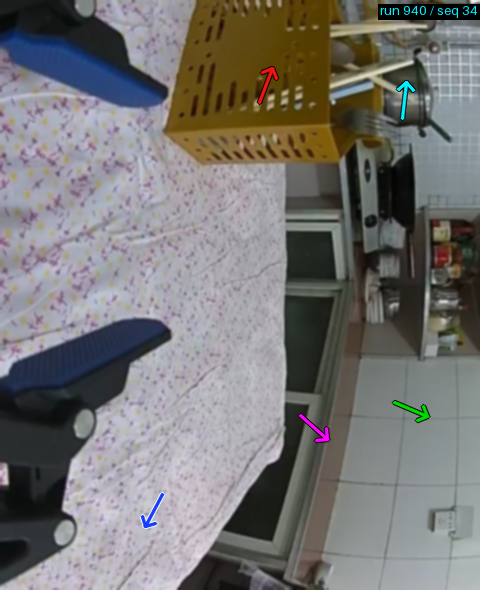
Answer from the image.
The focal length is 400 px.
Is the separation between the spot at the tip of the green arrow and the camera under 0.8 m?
no
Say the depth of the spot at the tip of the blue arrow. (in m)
0.297 m
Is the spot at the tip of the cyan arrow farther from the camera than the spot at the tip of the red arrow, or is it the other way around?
the spot at the tip of the cyan arrow
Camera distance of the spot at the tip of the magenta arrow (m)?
1.108 m
